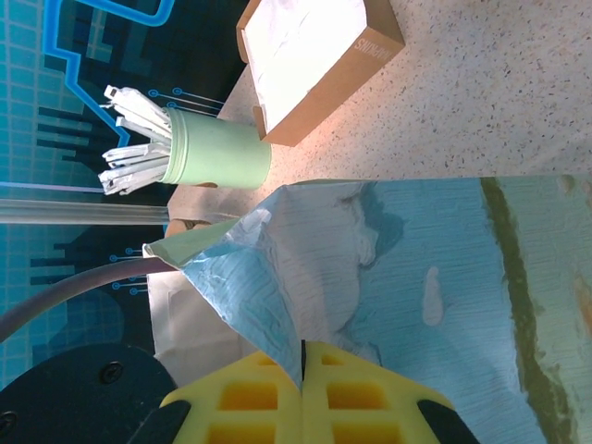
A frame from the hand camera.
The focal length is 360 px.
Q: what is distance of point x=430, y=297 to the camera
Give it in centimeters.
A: 13.9 centimeters
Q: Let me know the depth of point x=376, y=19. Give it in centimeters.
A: 35.0 centimeters
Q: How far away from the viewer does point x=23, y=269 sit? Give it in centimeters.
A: 78.9 centimeters
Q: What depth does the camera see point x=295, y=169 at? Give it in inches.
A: 20.4 inches
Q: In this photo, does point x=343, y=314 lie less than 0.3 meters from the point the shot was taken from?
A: Yes
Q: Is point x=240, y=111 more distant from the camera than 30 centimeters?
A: Yes
